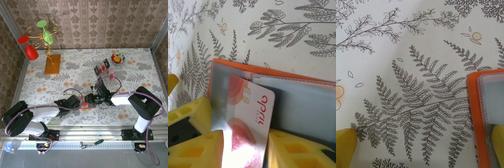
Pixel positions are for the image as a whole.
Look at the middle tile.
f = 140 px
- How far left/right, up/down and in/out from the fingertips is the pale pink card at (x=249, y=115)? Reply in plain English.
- Approximately 0.1 in to the right, 0.4 in up and 0.4 in forward.
